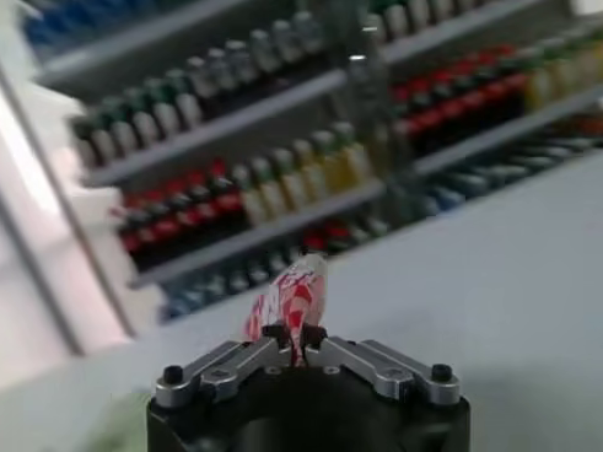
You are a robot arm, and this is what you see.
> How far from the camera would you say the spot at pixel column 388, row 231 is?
1338 mm
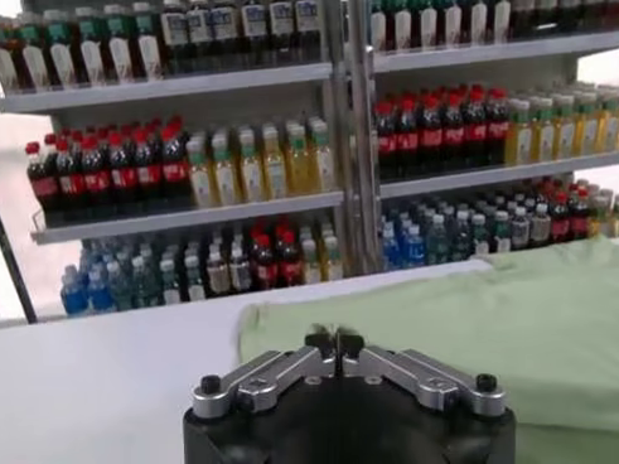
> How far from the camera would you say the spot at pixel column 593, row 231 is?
1371 mm
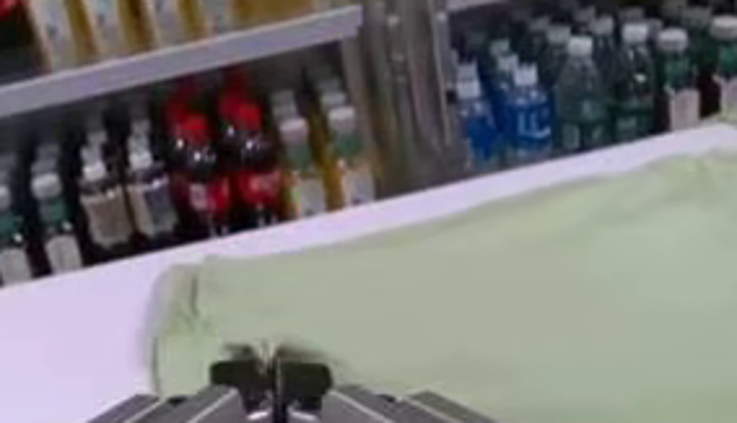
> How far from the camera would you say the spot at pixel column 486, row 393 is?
337 mm
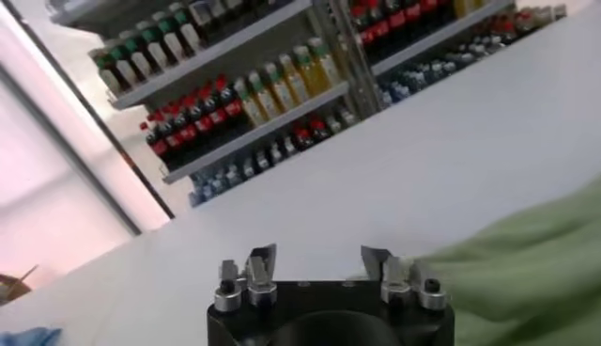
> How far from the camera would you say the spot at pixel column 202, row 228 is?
563 mm
